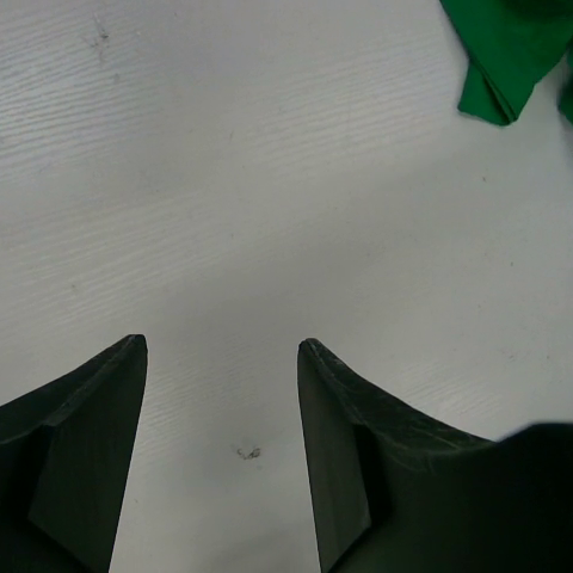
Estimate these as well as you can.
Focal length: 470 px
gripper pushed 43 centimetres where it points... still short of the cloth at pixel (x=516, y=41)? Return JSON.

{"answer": false}

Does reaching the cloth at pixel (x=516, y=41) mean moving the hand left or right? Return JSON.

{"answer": "right"}

